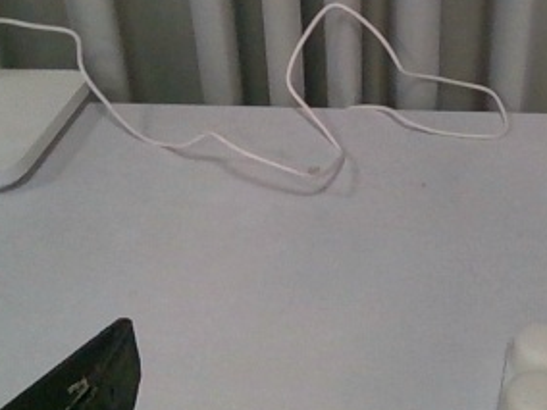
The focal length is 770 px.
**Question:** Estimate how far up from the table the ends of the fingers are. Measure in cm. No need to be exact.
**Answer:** 20 centimetres.

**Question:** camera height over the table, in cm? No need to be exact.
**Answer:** 28 centimetres.

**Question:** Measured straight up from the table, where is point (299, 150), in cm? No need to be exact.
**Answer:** 0 centimetres.

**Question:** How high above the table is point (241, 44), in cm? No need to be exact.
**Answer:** 3 centimetres.

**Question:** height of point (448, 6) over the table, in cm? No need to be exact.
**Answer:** 7 centimetres.

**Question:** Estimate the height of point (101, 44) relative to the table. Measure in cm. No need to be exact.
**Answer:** 3 centimetres.

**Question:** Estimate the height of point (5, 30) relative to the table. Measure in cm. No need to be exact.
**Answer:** 4 centimetres.

